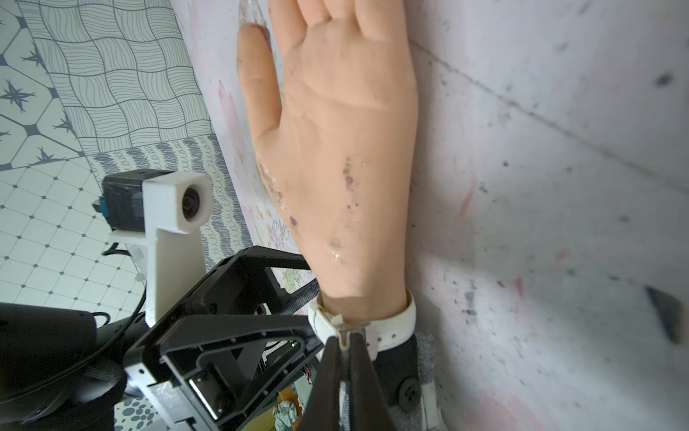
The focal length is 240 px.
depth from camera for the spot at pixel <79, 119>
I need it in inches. 19.7 inches
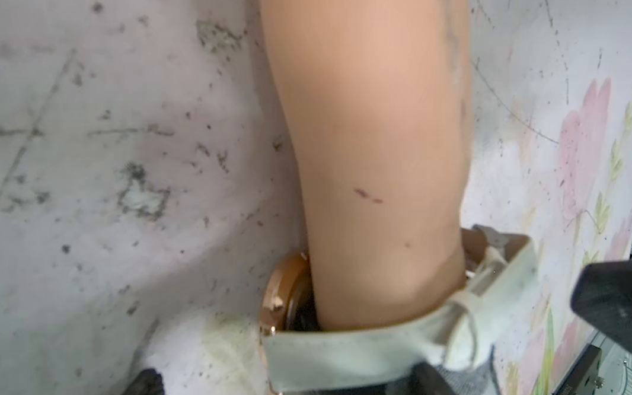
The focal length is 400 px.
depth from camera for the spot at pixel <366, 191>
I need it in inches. 3.5 inches
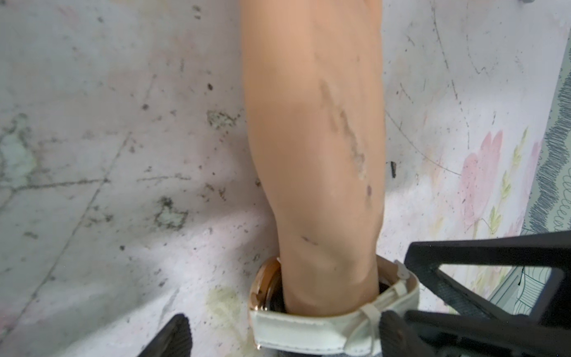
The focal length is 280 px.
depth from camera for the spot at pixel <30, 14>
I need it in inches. 2.7 inches
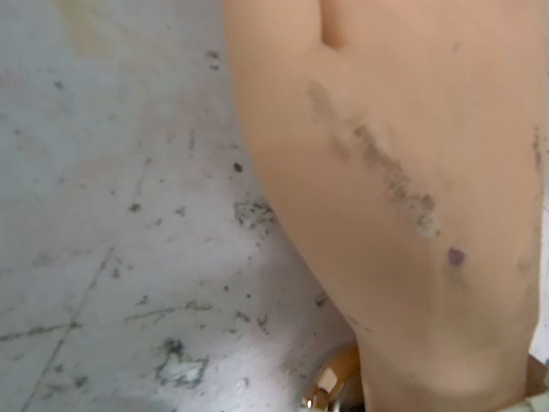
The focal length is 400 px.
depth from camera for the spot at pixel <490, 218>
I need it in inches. 3.2 inches
